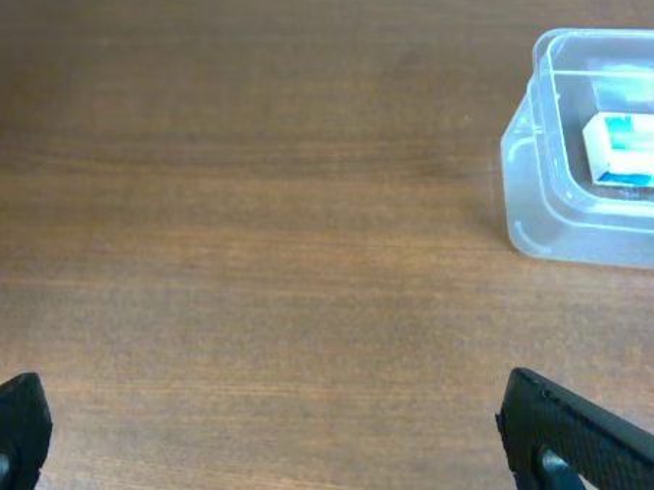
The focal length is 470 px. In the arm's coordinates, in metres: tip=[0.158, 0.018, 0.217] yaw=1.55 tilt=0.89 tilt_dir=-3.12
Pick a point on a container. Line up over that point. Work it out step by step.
Container: at (619, 71)
Where the gripper would land: (296, 433)
Gap right in the picture ≈ 0.234 m
Gap up in the picture ≈ 0.236 m
Picture right, in the arm's axes = (cos(yaw), sin(yaw)) = (cos(1.55), sin(1.55)) = (0.021, 1.000)
Picture up, in the arm's axes = (-sin(yaw), cos(yaw)) = (-1.000, 0.021)
Move = gap right · picture right + gap up · picture up = 0.234 · (0.021, 1.000) + 0.236 · (-1.000, 0.021) = (-0.231, 0.239) m
Goal = tip + move = (0.158, 0.018) + (-0.231, 0.239) = (-0.073, 0.257) m
Length of the move = √((-0.231)² + 0.239²) = 0.332 m
Lined up already (within 0.02 m)? 0.332 ≥ 0.02, so no
